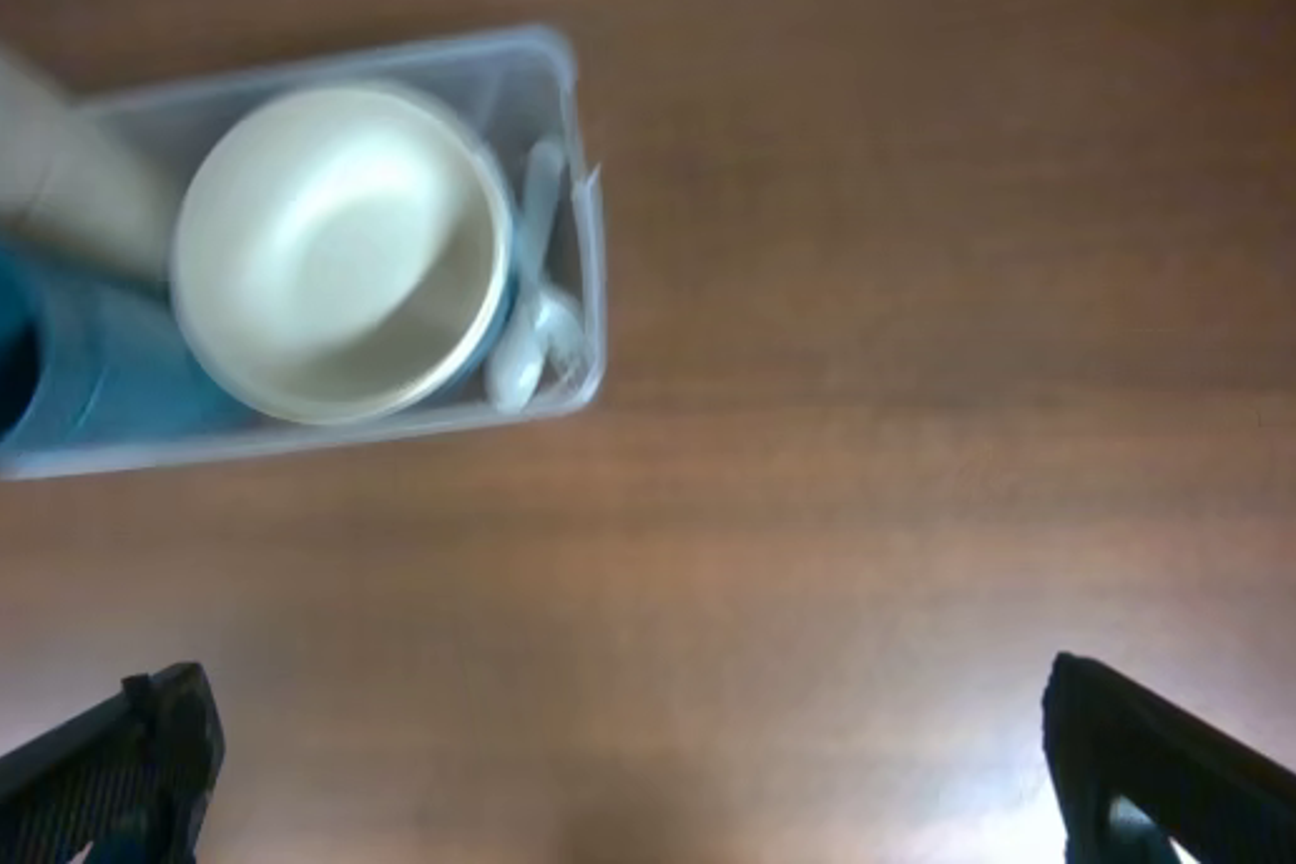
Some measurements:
<question>To find the bowl at (342, 249) in a copy of this photo flipped top-to-bottom, should you look on the left or right?</question>
<answer>Left.</answer>
<question>Suppose another picture is butted against this photo's left edge. Is the bowl at (342, 249) nearer that shared border than the opposite edge?</question>
<answer>Yes.</answer>
